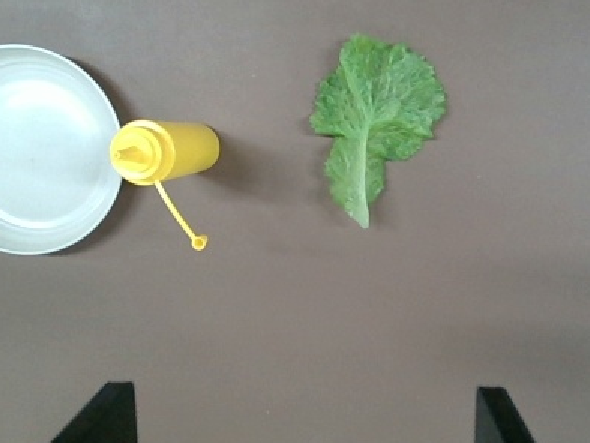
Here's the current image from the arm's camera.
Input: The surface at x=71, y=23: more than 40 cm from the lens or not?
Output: Yep
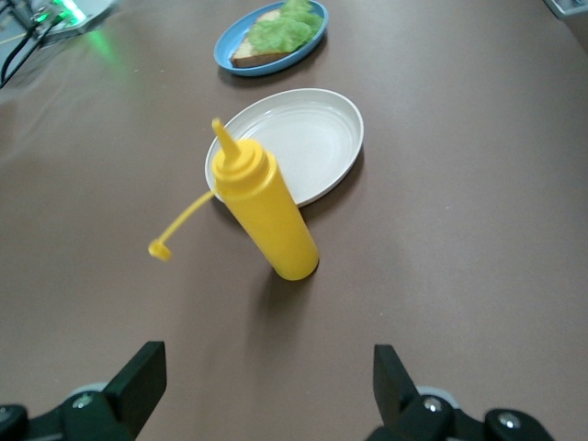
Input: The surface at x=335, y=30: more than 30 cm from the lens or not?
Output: Yep
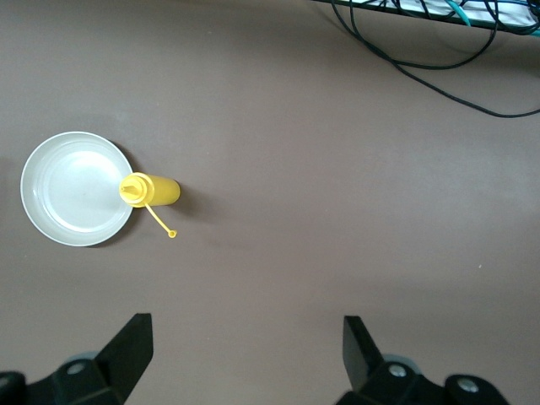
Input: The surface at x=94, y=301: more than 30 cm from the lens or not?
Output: Yep
